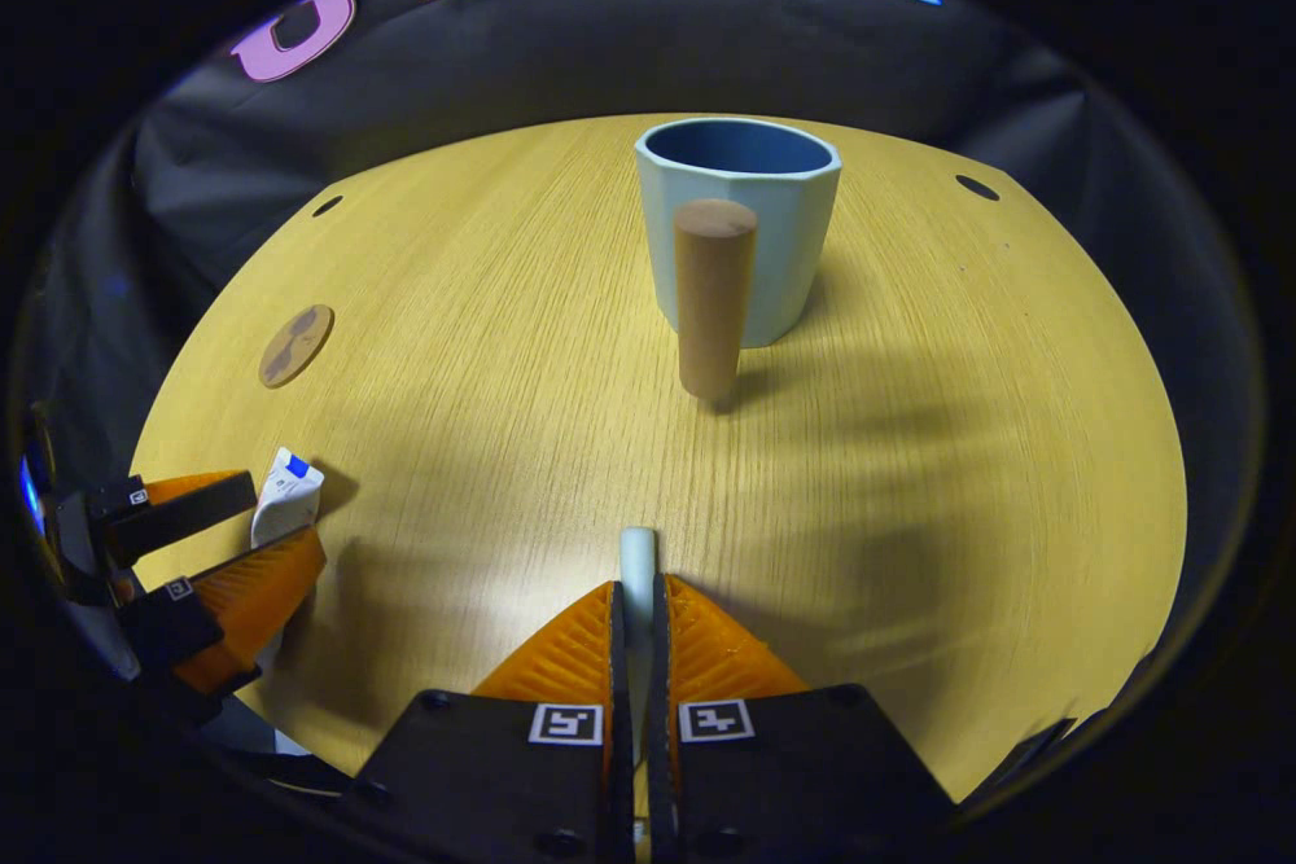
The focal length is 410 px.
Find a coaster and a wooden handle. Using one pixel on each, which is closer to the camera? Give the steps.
Coaster: pixel (297, 343), depth ≈ 24.3 cm
Wooden handle: pixel (712, 299), depth ≈ 11.4 cm
Compare the depths: 11.4 < 24.3
Answer: wooden handle
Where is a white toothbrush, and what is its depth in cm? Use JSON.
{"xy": [636, 560], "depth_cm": 14.4}
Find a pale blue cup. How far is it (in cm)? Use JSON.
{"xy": [739, 235], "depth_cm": 9.3}
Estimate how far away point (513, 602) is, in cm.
15.0
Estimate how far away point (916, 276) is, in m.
0.203
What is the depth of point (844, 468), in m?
0.158
